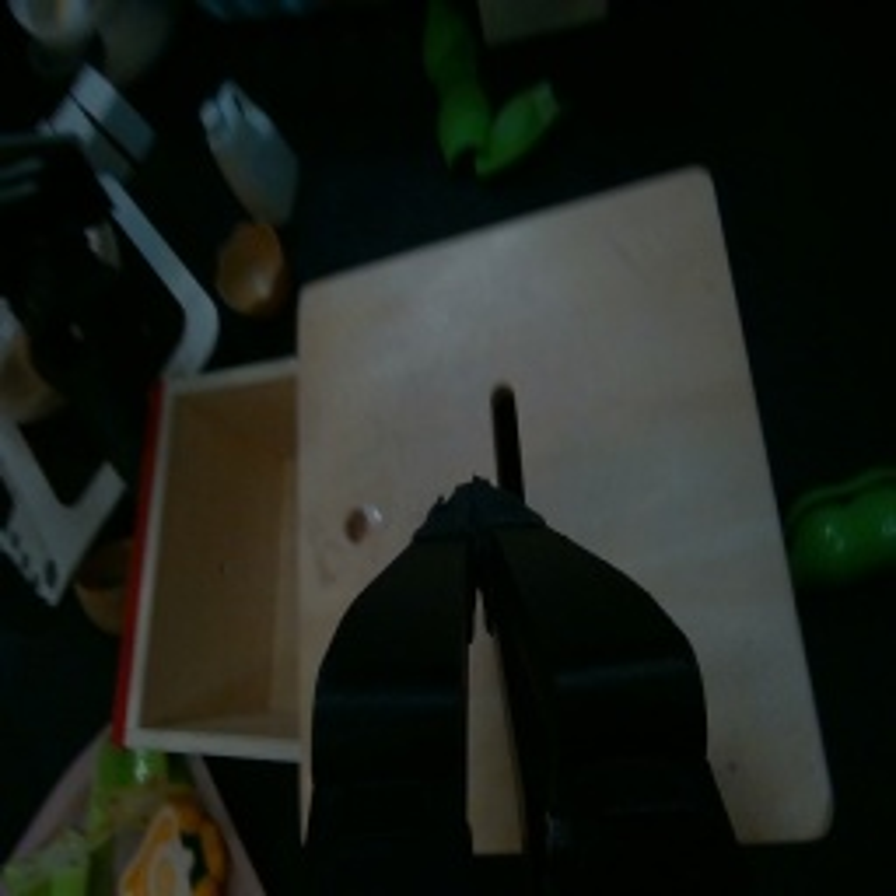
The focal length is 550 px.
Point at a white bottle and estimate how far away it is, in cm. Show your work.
Location: (260, 166)
Edge pixels: (226, 172), (278, 137)
Span in the image = sqrt((278 - 226)**2 + (172 - 137)**2) = 63 px
True span ~ 3.6 cm
Depth = focal length * true span / span in the image = 550 * 3.6 / 63 = 31.4 cm
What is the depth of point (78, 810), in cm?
30.4
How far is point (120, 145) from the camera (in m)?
0.394
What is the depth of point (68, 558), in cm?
31.5
